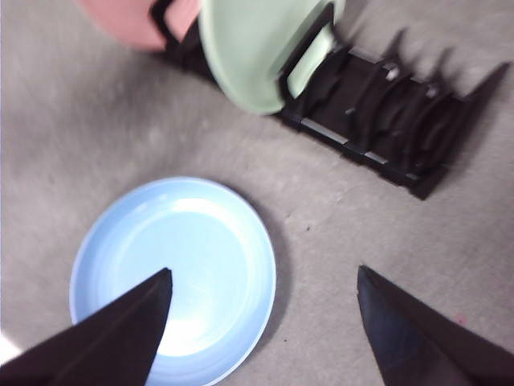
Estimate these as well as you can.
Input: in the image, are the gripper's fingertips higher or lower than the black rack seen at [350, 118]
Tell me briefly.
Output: In the image, the gripper's fingertips appear lower than the black rack seen at [350, 118].
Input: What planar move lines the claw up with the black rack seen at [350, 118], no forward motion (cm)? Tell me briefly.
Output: 7.9 centimetres right and 1.5 centimetres up should do it.
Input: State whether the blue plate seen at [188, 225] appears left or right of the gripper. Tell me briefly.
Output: Left.
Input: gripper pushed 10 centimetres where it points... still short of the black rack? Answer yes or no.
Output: yes
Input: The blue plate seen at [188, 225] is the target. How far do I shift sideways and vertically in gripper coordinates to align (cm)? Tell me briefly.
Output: It's 7.8 centimetres left and 9.6 centimetres down.
